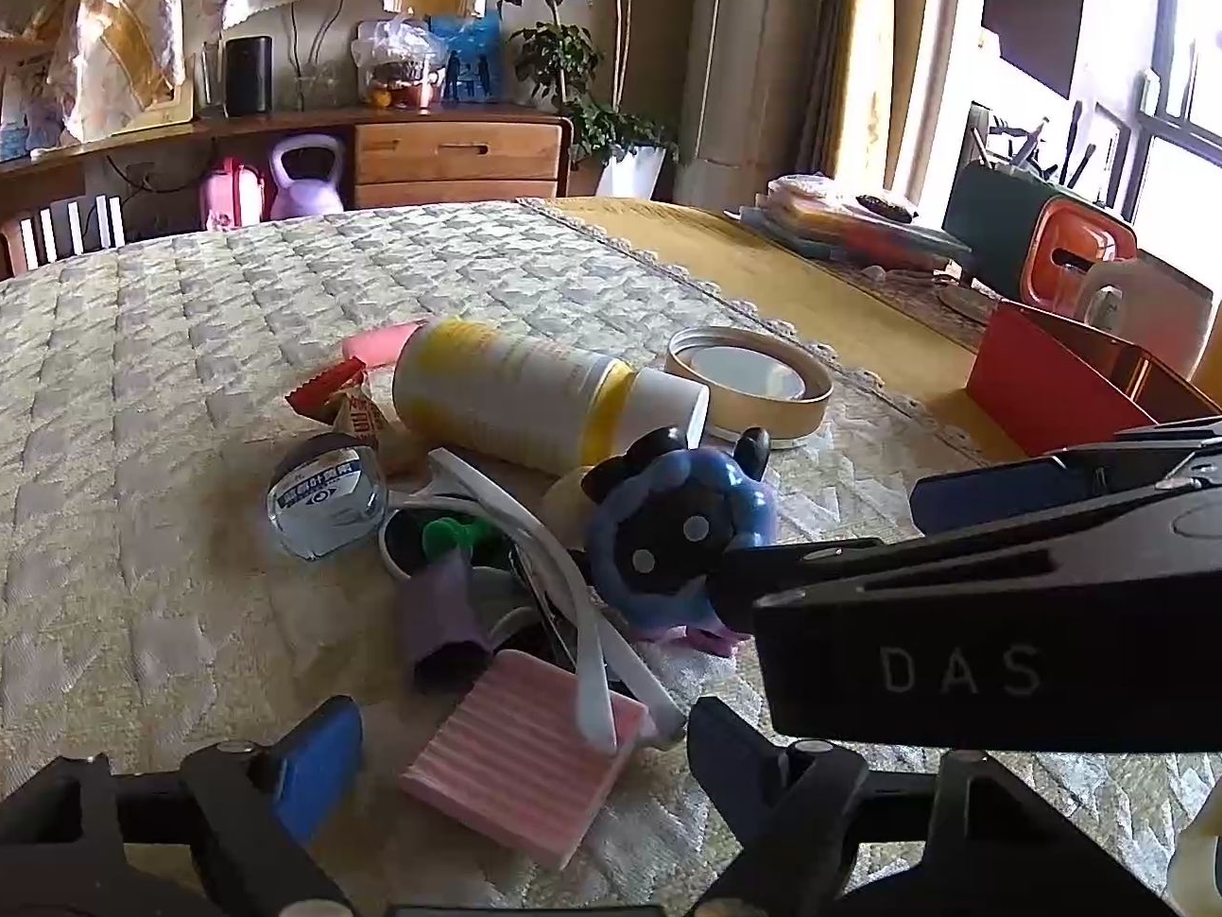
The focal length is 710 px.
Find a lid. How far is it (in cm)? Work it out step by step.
Pixel: (661, 398)
Opposite edges: (622, 407), (704, 424)
Apparent span = sqrt((704 - 622)^2 + (424 - 407)^2) = 84 px
True span ≈ 2.7 cm
Depth = focal length * true span / apparent span = 710 * 2.7 / 84 = 22.8 cm
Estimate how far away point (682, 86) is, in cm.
164.4
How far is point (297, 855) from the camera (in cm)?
7.0
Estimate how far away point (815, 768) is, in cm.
9.1
